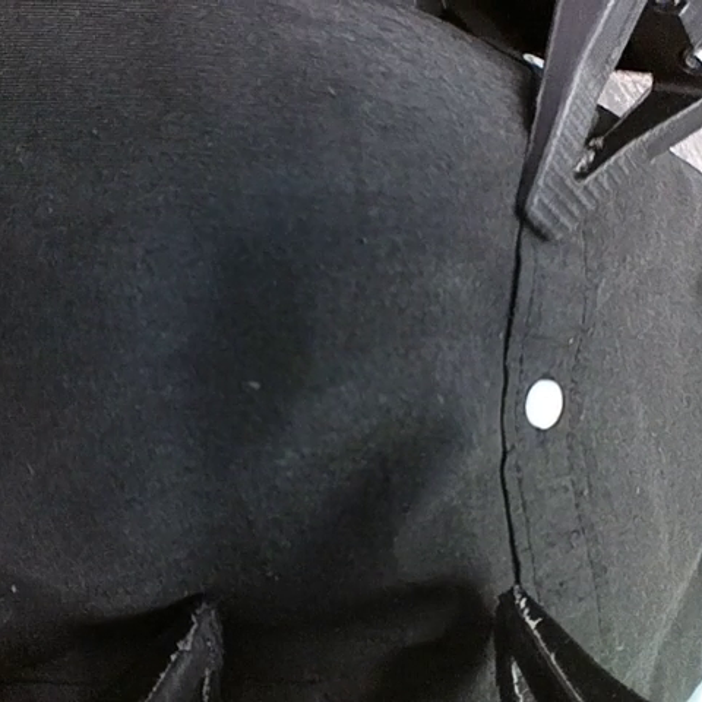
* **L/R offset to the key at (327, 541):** No key in this image
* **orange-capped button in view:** No
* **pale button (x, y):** (543, 402)
